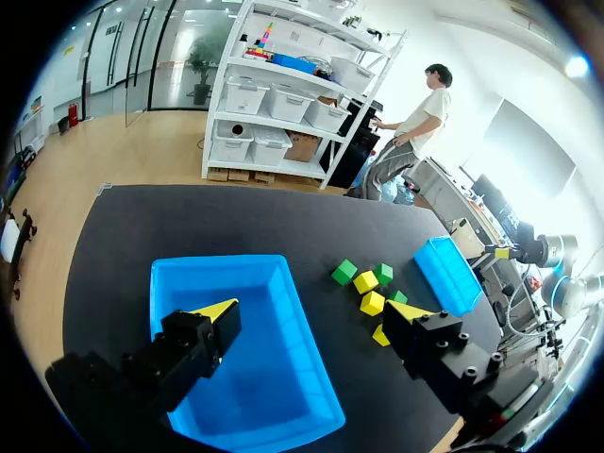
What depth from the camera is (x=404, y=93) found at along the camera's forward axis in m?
1.878

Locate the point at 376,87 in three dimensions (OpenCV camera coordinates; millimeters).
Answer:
(499, -1102, 1175)

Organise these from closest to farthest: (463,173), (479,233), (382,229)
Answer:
(382,229) → (479,233) → (463,173)

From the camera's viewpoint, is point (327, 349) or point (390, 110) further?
point (390, 110)

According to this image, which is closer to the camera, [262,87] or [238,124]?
[262,87]

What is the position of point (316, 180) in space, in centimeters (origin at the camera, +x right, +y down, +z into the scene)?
(5.5, -49.2, 192.0)

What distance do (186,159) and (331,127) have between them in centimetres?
128.0

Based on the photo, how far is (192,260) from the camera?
199mm

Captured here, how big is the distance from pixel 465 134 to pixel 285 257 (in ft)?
12.160

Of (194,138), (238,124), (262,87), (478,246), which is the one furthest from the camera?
(194,138)

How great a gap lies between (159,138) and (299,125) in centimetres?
152.4

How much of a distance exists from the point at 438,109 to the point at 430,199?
2.238 meters

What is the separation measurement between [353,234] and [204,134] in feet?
6.967

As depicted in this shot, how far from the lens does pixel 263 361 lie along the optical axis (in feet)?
0.696

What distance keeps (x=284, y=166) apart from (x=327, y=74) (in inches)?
33.45

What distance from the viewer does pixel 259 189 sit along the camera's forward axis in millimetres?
430

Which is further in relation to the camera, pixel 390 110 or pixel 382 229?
pixel 390 110

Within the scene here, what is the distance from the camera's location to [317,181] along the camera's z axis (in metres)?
1.918

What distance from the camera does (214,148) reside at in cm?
130.1

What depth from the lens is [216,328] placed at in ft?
0.251

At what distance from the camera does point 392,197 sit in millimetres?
1660

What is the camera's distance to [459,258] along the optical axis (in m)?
0.494

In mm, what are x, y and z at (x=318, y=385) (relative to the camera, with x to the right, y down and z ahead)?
(8, 177, 177)
